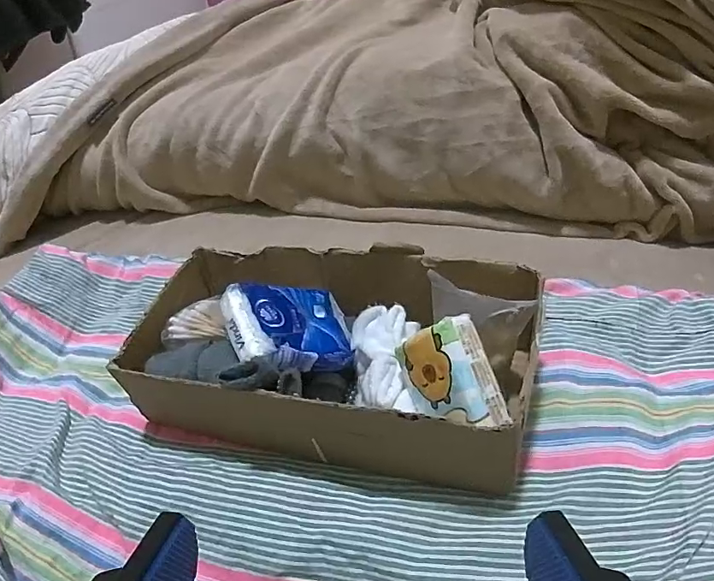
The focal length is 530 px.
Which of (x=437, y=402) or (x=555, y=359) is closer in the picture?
(x=437, y=402)

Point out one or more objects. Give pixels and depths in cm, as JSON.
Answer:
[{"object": "box", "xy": [317, 428], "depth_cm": 27.1}, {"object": "cloth", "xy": [667, 414], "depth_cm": 29.1}]

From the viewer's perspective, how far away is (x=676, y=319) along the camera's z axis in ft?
1.151

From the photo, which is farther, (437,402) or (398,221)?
(398,221)

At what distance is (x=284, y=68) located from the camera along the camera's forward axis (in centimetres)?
62.1

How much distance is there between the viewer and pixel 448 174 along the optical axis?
53.3cm

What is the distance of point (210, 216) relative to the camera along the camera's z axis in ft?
2.142

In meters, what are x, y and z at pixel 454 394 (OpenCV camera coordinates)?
(0.047, 0.049, 0.247)

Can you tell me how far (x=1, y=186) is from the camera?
0.655 meters

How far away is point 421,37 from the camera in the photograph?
598mm

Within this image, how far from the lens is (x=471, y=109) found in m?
0.510

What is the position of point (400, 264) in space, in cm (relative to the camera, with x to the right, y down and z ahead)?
(2.8, -1.7, 34.1)

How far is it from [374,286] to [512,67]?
31.9cm

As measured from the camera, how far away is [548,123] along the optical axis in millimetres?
481

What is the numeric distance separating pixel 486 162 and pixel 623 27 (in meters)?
0.211

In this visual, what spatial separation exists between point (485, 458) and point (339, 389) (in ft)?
0.331

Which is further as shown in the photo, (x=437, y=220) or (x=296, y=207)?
(x=296, y=207)

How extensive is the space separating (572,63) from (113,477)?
540mm
